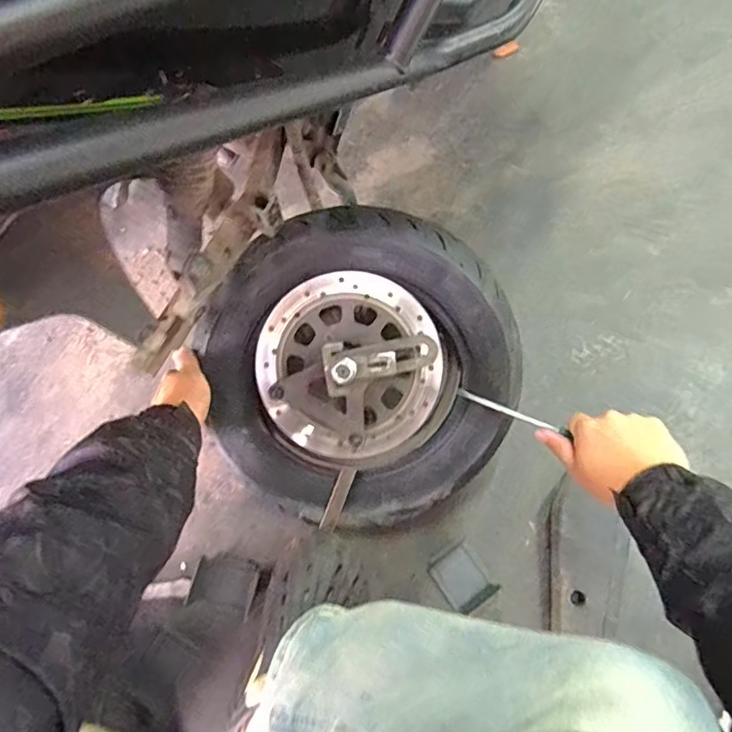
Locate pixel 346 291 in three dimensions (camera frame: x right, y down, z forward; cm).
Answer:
(-2.3, -8.5, 61.1)

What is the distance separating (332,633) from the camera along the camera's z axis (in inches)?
22.28

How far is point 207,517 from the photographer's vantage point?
73.9cm

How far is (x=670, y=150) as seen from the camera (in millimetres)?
920

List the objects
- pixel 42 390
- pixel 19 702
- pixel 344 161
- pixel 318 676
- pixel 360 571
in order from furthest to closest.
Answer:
1. pixel 344 161
2. pixel 42 390
3. pixel 360 571
4. pixel 318 676
5. pixel 19 702

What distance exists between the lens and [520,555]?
743 mm

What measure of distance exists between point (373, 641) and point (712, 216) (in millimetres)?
838

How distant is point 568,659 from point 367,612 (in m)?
0.26

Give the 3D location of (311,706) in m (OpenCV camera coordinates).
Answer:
(-0.055, 0.345, 0.544)

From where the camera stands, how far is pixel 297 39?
0.39 m

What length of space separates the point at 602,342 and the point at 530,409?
6.11 inches

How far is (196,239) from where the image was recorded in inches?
19.49

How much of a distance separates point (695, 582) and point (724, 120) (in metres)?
0.89

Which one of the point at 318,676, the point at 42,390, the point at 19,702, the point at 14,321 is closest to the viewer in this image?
the point at 19,702

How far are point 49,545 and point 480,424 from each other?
465 millimetres

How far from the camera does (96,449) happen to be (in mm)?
452

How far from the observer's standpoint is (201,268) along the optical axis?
0.52 meters

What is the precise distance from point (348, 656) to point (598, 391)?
513mm

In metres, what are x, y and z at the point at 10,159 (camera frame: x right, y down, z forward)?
(-0.126, -0.073, 0.190)

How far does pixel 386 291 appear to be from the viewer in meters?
0.61

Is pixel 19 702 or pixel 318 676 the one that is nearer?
pixel 19 702

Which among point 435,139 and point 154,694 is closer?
point 154,694

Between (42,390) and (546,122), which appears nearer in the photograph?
(42,390)
